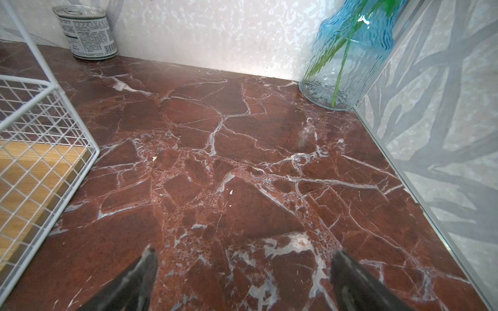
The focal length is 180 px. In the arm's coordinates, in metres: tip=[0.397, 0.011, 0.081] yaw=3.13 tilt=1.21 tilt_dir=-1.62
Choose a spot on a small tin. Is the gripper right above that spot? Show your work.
Small tin: pixel (83, 23)
Where the gripper would land: (234, 283)
Error right in the image ≈ -0.273 m
Error up in the image ≈ 0.321 m
Image right, in the arm's axes = (cos(yaw), sin(yaw)) = (cos(3.13), sin(3.13)) = (-1.000, 0.012)
Image up, in the arm's axes = (-sin(yaw), cos(yaw)) = (-0.012, -1.000)
Move = error right * image right + error up * image up = -0.273 * (-1.000, 0.012) + 0.321 * (-0.012, -1.000) = (0.269, -0.324) m
Goal = tip + move = (0.397, 0.011) + (0.269, -0.324) = (0.666, -0.313) m
Distance to move = sqrt(0.269^2 + (-0.324)^2) = 0.421 m
Lined up (within 0.02 m)? 0.421 >= 0.02, so no
